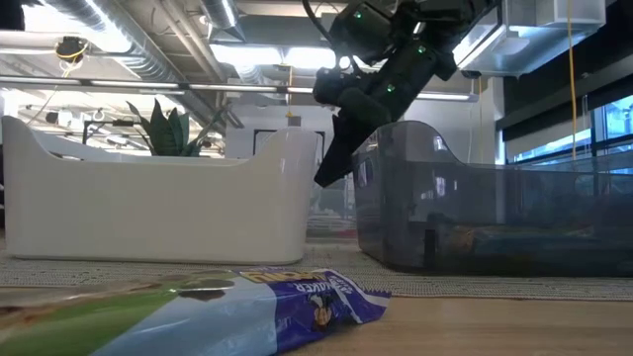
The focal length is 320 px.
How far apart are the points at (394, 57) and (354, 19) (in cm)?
6.6
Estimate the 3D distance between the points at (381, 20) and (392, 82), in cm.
7.9
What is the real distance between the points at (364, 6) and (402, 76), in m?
0.101
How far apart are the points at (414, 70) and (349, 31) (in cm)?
9.2
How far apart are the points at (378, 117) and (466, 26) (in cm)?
17.5
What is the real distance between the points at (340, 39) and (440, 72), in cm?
13.1
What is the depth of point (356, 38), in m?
0.390
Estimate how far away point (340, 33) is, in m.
0.397
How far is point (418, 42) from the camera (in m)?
0.377
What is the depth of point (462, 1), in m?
0.367
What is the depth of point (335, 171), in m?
0.370
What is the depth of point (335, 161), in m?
0.369
